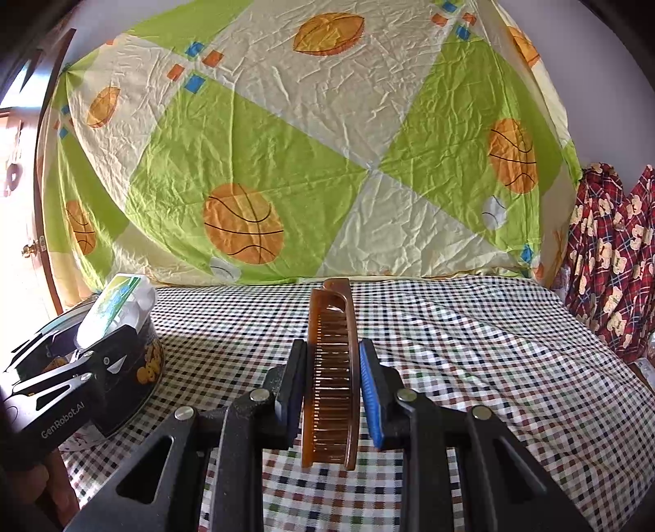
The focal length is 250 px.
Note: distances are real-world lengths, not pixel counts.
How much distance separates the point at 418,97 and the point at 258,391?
1.598ft

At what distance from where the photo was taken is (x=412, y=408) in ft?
0.232

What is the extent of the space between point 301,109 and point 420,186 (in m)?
0.249

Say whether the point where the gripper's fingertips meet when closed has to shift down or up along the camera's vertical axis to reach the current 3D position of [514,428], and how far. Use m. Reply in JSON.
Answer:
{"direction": "down", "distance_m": 0.086}

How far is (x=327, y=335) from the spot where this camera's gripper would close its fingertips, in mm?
14

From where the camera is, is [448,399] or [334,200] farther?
[334,200]

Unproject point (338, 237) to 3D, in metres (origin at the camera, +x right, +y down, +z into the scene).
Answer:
(0.014, -0.079, 0.441)

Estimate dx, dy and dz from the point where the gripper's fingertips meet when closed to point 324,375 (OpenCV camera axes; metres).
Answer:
(-0.004, 0.005, -0.022)

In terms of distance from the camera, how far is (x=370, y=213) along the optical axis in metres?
0.423

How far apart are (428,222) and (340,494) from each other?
1.399 ft

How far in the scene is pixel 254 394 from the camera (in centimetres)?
7.7

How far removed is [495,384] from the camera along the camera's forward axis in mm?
200

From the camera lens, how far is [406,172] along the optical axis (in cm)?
39.3

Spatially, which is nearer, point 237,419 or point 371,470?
point 237,419

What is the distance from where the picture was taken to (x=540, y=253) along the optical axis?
0.396 m

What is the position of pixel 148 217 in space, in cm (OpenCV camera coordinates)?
(-38.8, -13.8, 42.2)

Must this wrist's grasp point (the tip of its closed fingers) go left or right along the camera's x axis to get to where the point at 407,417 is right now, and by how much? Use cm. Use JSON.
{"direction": "right", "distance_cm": 2.4}

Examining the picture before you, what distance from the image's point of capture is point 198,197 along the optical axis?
0.407 metres

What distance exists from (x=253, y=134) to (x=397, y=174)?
10.27 inches

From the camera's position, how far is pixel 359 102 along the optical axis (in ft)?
1.147

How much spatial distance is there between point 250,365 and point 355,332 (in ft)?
0.637

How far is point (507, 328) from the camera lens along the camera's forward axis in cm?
28.8

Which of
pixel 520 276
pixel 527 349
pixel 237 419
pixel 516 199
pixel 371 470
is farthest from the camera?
pixel 520 276

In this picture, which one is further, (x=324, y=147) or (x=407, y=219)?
(x=407, y=219)

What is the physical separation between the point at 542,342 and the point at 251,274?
1.675ft

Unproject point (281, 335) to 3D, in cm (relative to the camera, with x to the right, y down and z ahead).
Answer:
(-6.5, 7.1, 32.6)

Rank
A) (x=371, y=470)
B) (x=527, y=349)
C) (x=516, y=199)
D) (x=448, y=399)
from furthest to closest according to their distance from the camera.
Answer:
(x=516, y=199) > (x=527, y=349) > (x=448, y=399) > (x=371, y=470)
